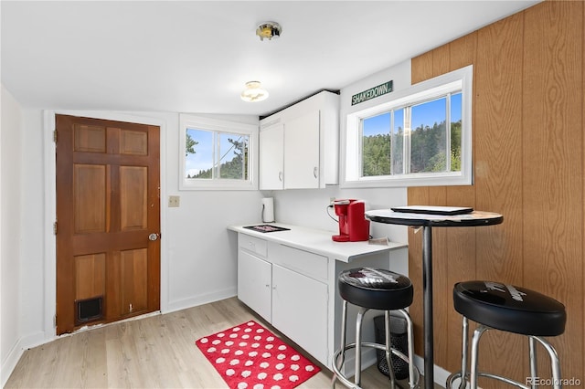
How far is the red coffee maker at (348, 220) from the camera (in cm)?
211.3
